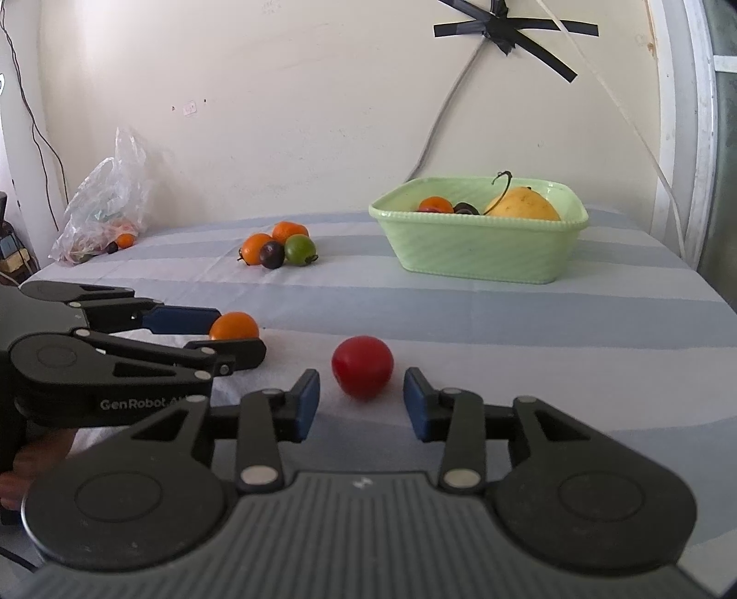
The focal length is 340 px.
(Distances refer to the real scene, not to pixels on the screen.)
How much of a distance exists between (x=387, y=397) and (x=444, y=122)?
1.267ft

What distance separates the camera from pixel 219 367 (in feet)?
0.506

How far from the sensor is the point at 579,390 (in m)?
0.140

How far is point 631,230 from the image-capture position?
1.013ft

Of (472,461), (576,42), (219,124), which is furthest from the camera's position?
(219,124)

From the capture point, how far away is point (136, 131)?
0.508m

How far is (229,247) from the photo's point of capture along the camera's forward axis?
0.397 m

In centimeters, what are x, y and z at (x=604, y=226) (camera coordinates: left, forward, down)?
(-28.1, 32.2, -8.5)

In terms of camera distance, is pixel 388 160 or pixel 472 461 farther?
pixel 388 160

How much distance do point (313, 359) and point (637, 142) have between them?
0.504 metres

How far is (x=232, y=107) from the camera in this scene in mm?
454

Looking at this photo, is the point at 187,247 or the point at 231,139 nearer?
the point at 187,247

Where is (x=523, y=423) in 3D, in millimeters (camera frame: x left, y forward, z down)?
(-40, 74, 31)

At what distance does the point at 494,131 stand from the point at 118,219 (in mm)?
651

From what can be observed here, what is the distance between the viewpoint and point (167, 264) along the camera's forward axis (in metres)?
0.379

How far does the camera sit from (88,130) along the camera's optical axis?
52.5 cm

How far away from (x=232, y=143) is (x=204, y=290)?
31.7 cm

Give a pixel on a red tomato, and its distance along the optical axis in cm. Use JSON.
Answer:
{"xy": [363, 367], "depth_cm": 13.8}
